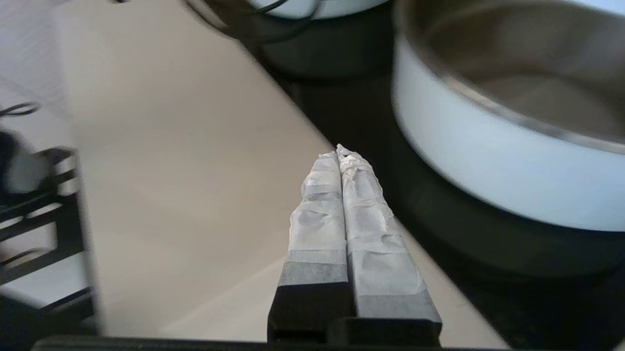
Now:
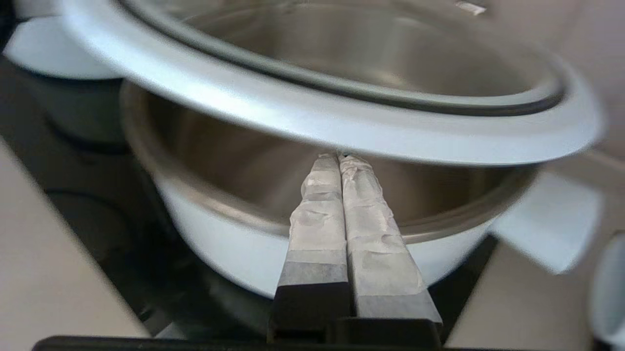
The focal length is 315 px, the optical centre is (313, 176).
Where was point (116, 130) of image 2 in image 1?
[341, 59]
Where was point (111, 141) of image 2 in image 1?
[338, 68]
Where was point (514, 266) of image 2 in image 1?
out of view
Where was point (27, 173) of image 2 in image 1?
[284, 89]
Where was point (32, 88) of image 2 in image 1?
[269, 24]
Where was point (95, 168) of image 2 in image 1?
[331, 89]
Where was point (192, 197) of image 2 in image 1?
[491, 102]
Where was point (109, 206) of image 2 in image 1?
[348, 119]
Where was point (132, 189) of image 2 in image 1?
[363, 108]
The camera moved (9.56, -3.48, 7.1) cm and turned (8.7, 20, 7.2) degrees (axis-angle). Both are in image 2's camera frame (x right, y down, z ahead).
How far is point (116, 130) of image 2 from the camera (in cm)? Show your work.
Match in image 1: (341, 59)
Lens distortion: small
Corrected for the turn = (341, 59) rotated by (-8.7, -20, -7.2) degrees = (218, 112)
Parallax in x = 218 − 116 = 102 px
Pixels from centre = 218 − 313 = -95 px
Depth = (focal length × move right − pixels from centre × move ahead) / parallax = (315 × 9.56 − (-95) × 7.1) / 102 = (3011.4 − (-674.5)) / 102 = 3685.9 / 102 = 36.1 cm
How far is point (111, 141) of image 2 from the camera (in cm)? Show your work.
Match in image 1: (338, 68)
Lens distortion: small
Corrected for the turn = (338, 68) rotated by (-8.7, -20, -7.2) degrees = (216, 121)
Parallax in x = 216 − 111 = 105 px
Pixels from centre = 216 − 313 = -97 px
Depth = (focal length × move right − pixels from centre × move ahead) / parallax = (315 × 9.56 − (-97) × 7.1) / 105 = (3011.4 − (-688.7)) / 105 = 3700.1 / 105 = 35.2 cm
